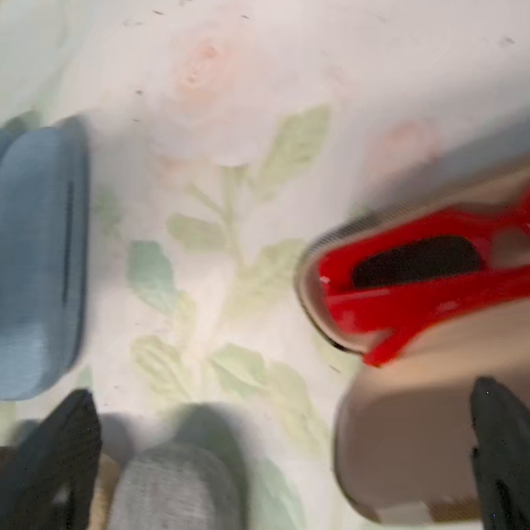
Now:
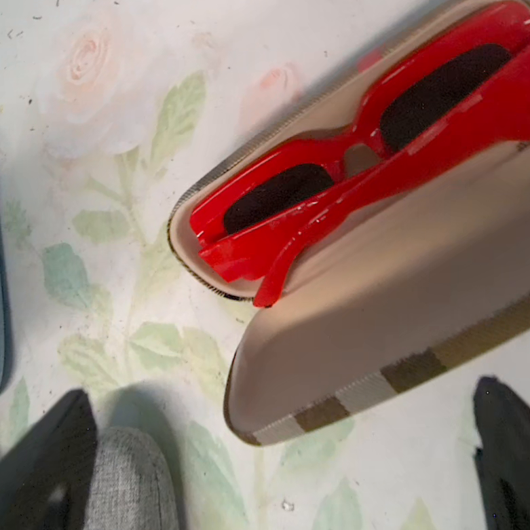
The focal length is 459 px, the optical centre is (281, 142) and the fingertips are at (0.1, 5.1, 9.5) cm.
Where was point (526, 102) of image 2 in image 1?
out of view
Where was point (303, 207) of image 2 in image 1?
[448, 281]
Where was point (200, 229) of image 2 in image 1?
[328, 275]
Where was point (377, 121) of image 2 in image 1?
out of view
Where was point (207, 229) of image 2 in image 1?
[336, 276]
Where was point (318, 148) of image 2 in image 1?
[470, 222]
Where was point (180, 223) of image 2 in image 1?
[311, 265]
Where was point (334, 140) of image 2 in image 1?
[487, 218]
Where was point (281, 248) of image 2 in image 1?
[412, 315]
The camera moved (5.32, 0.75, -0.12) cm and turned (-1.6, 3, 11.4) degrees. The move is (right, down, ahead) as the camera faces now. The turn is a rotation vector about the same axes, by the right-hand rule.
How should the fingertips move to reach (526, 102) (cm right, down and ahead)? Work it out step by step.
Same point in image 1: out of view, so can't triangulate
Depth by eye ≈ 15.2 cm
Right of the camera = (x − centre x) × depth ÷ focal length = (526 − 281) × 15.2 ÷ 459 = 8.1 cm
Down from the camera = (y − centre y) × depth ÷ focal length = (102 − 142) × 15.2 ÷ 459 = -1.3 cm
Offset = (right, down, depth) − fingertips = (8.1, -1.3, 15.2) − (0.1, 5.1, 9.5) = (8.0, -6.4, 5.7) cm
Between the fingers? no
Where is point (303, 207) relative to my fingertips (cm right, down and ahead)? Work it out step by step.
Same point in image 1: (448, 281)
Lens distortion: small
With the camera's turn undone = (448, 281) rotated by (1.6, -3, -11.4) degrees = (442, 232)
Disparity in x = 442 − 303 = 139 px
Pixels from centre = 442 − 281 = 161 px
Depth = (focal length × move right − pixels from centre × move ahead) ÷ disparity = (459 × 5.32 − 161 × (-0.12)) ÷ 139 = (2441.88 − (-19.32)) ÷ 139 = 2461.2 ÷ 139 = 17.7 cm
Right of the camera ≈ 0.9 cm
Down from the camera ≈ 2.3 cm
Offset = (right, down, depth) − fingertips = (0.9, 2.3, 17.7) − (0.1, 5.1, 9.5) = (0.8, -2.8, 8.2) cm
Between the fingers? no
